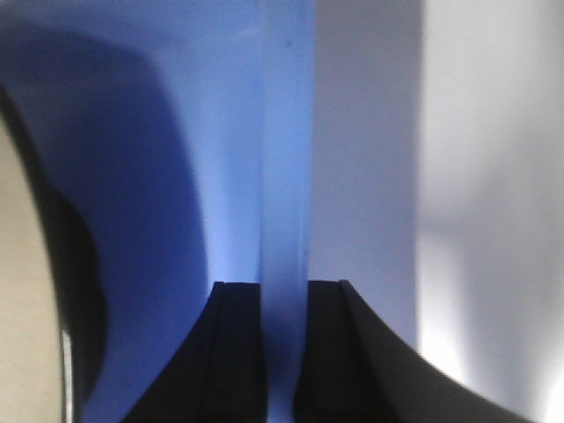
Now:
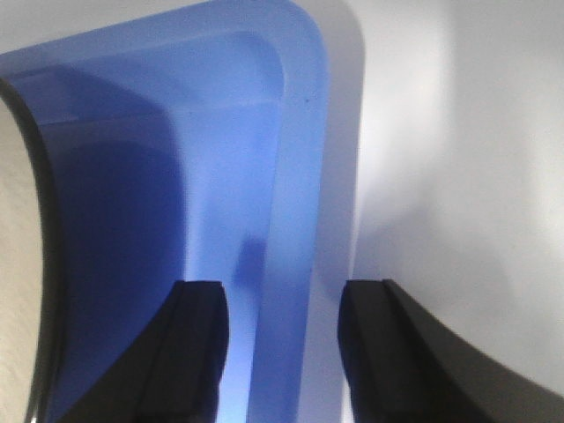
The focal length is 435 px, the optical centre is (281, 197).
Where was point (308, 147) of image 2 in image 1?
moved
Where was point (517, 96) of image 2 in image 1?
out of view
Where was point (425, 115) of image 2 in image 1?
out of view
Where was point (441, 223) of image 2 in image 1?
[544, 35]
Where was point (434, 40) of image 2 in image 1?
out of view
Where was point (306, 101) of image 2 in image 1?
moved
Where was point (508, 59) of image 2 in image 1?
out of view
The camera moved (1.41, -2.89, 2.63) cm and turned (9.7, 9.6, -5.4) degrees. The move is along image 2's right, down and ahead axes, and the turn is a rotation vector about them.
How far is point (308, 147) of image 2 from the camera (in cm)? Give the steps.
Same point in image 1: it moved, so can't triangulate
Depth by eye ≈ 12.1 cm
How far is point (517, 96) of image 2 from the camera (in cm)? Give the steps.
Same point in image 1: out of view, so can't triangulate
Depth by eye ≈ 14.0 cm
